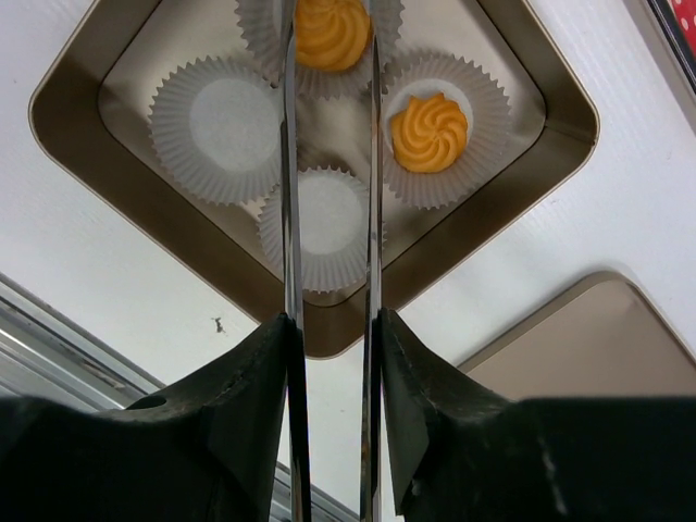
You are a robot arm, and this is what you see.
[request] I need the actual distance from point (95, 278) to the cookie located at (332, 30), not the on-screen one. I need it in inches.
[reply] 8.3 in
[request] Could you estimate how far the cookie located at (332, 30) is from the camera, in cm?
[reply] 20.0 cm
